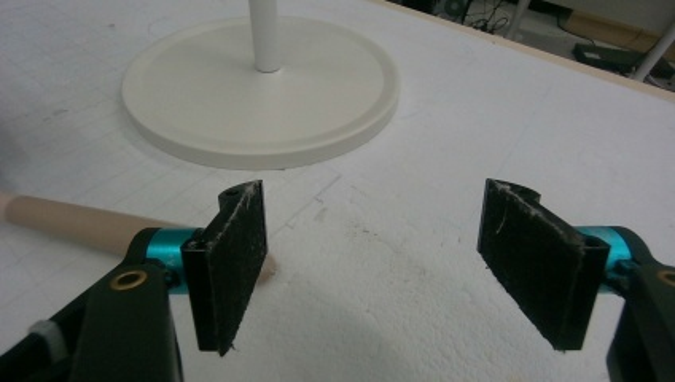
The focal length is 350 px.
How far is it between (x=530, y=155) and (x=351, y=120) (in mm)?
124

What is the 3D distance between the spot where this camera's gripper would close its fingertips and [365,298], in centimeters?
6.1

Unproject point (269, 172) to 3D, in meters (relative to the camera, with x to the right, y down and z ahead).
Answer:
(-0.040, -0.011, 0.207)

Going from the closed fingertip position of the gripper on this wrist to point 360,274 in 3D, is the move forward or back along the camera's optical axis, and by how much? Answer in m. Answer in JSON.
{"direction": "forward", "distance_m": 0.052}

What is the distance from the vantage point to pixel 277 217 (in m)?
0.185

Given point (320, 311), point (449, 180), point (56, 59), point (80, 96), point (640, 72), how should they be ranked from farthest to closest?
point (640, 72) → point (56, 59) → point (80, 96) → point (449, 180) → point (320, 311)

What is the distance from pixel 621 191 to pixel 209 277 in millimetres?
250

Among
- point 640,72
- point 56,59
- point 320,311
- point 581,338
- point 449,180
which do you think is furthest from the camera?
point 640,72

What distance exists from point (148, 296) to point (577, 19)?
2607 millimetres

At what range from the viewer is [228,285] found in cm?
7.7

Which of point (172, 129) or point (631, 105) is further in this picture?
point (631, 105)

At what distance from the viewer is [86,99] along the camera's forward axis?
0.247 metres

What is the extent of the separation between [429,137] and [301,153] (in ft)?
0.302

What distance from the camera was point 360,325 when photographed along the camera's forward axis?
0.148m

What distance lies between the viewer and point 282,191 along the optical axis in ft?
0.647

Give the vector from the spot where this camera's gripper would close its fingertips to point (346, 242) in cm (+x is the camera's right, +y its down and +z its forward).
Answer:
(-0.4, 2.0, 6.4)

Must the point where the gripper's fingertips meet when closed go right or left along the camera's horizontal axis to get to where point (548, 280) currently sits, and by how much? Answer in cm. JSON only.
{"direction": "right", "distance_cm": 3.6}

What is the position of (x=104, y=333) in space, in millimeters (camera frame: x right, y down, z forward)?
(-34, 21, 51)

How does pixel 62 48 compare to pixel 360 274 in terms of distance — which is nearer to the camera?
pixel 360 274

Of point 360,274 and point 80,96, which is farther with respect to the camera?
point 80,96

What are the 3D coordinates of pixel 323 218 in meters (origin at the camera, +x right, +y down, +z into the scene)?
(-0.007, 0.015, 0.186)

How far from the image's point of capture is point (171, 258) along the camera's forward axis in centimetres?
7.4

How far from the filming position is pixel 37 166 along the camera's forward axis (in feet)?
0.657

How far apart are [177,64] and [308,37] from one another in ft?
0.375

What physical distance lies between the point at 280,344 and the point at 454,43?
32.7cm

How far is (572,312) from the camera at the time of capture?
0.068 m

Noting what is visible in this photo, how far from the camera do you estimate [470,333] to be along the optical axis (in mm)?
148
